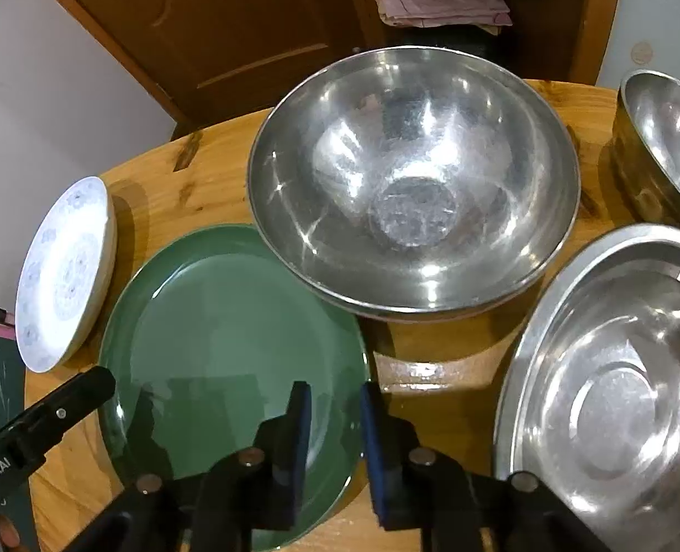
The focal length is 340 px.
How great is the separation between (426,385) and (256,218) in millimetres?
103

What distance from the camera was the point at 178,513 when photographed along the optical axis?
59 millimetres

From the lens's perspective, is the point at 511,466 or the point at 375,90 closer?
the point at 511,466

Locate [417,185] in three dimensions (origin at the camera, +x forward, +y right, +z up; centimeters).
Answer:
(14.5, 3.5, 4.1)

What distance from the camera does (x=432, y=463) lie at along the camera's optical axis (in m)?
0.07

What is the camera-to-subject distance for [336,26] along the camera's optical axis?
36.26 inches

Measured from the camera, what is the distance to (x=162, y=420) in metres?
0.17

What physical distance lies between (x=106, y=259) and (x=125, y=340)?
5.9cm

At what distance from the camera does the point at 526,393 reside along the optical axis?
8.9 centimetres

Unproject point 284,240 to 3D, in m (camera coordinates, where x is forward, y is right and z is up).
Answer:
(0.115, -0.019, 0.012)

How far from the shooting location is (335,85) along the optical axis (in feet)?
0.44

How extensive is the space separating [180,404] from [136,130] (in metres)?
1.28

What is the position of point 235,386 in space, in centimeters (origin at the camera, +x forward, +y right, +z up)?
(16.1, -5.4, -5.6)

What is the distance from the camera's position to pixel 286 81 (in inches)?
45.52

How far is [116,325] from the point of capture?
0.18m

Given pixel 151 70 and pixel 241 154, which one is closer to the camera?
pixel 241 154

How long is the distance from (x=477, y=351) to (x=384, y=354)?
4.4 cm

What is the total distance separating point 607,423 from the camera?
111 mm

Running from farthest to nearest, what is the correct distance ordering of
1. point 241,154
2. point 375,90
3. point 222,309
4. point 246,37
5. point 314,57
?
point 314,57 > point 246,37 > point 241,154 > point 222,309 > point 375,90

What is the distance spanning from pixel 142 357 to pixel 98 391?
5.1 centimetres

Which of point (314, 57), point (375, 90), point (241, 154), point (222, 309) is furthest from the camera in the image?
point (314, 57)

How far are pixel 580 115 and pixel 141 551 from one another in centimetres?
29.0

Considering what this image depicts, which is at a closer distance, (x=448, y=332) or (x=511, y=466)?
(x=511, y=466)
